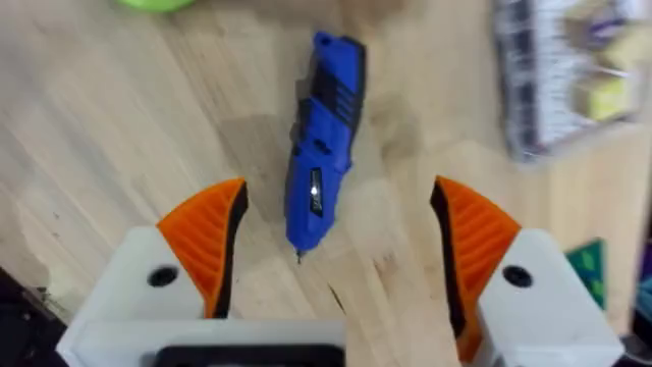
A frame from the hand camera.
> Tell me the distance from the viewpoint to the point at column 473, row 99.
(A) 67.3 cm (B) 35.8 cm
(B)
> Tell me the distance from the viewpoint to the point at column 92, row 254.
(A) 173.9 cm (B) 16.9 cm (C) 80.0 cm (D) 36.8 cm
(D)
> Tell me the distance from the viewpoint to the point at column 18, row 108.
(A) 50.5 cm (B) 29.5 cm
(B)
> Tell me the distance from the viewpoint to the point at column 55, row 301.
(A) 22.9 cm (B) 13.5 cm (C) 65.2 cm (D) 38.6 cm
(D)
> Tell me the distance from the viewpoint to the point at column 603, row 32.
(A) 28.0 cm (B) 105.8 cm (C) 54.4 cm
(A)
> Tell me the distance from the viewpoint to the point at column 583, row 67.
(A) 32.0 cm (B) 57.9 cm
(A)
